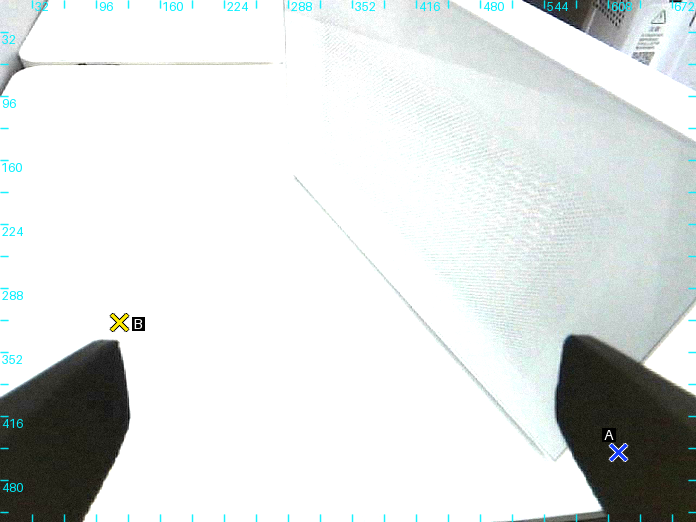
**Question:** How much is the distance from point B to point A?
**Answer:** 405 mm

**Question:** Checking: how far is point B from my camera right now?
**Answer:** 431 mm

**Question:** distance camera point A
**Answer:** 99 mm

